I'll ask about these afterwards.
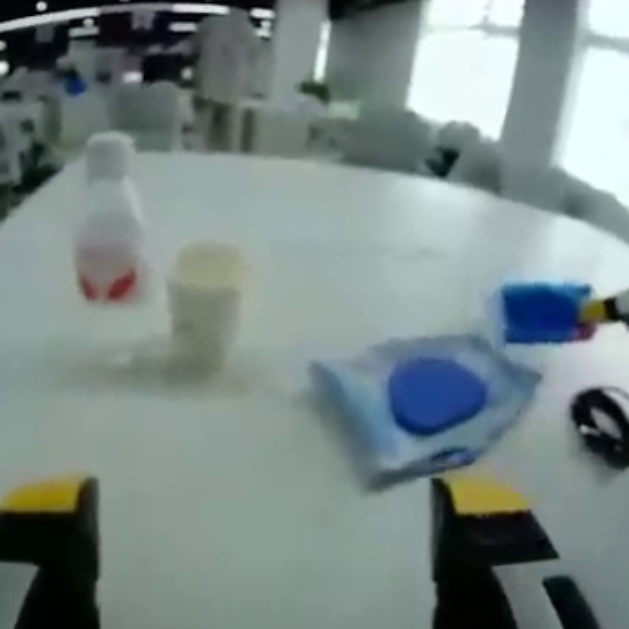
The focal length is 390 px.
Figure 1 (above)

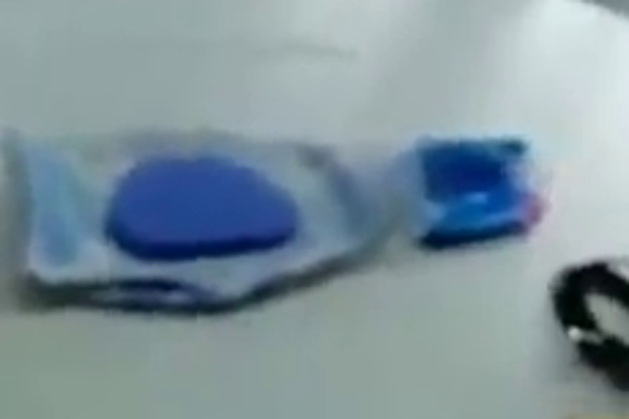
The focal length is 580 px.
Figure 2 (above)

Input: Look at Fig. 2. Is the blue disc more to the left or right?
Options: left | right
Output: left
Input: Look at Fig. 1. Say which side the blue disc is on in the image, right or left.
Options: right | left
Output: right
